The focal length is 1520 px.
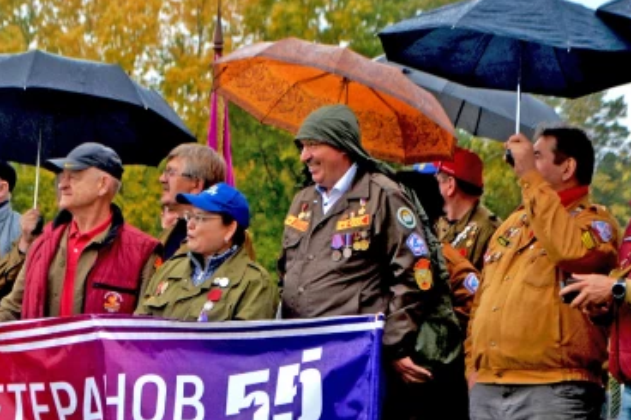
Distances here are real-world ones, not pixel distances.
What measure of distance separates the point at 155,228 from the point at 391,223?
83.8ft

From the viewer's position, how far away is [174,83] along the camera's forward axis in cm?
3284

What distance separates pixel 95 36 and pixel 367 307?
97.4 ft

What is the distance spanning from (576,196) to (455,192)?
1833 millimetres

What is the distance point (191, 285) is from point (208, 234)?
0.26 meters

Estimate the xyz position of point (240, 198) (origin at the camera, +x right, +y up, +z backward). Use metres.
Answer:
(-0.37, 0.06, -7.46)

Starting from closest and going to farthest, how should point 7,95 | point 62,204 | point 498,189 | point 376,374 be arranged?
point 376,374 < point 62,204 < point 7,95 < point 498,189

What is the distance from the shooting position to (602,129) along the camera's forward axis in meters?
67.7

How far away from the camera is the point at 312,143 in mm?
7404

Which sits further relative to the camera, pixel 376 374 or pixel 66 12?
pixel 66 12

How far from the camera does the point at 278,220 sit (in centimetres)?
3484

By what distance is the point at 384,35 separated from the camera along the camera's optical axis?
823 centimetres

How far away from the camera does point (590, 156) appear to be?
24.4 ft

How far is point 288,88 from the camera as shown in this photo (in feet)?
35.0

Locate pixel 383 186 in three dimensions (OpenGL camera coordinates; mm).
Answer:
(326, 115, -7318)

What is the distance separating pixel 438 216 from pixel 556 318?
1932mm

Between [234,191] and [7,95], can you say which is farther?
[7,95]

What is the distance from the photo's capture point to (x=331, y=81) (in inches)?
417

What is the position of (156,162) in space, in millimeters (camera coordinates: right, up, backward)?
(-1074, 325, -10292)

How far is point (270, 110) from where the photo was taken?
34.9 ft

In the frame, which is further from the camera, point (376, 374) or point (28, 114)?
point (28, 114)

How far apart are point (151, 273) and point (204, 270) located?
0.70 meters

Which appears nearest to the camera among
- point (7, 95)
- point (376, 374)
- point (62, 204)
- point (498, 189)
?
point (376, 374)
